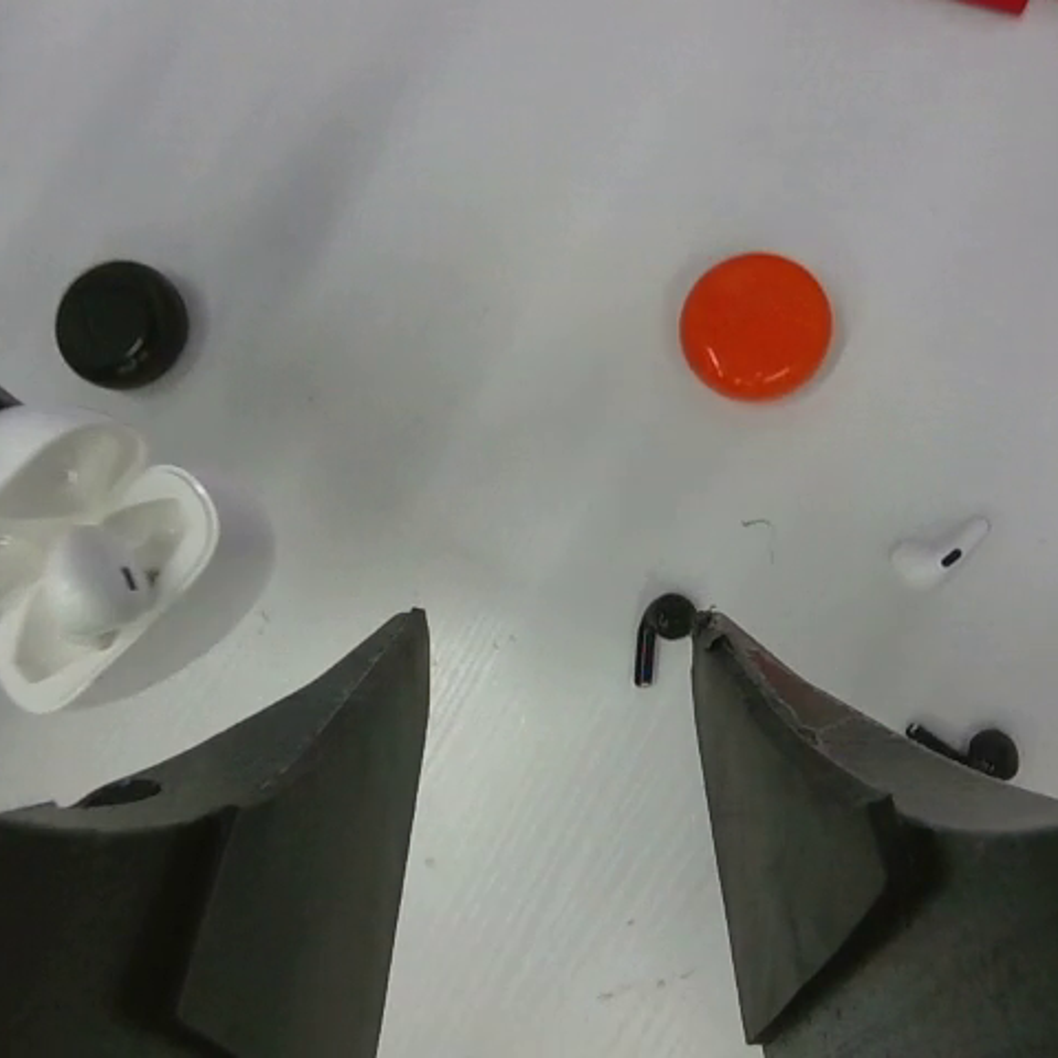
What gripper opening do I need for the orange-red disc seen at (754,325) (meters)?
0.047m.
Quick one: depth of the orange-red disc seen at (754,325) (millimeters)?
275mm.
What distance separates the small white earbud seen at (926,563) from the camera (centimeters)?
27.2cm.
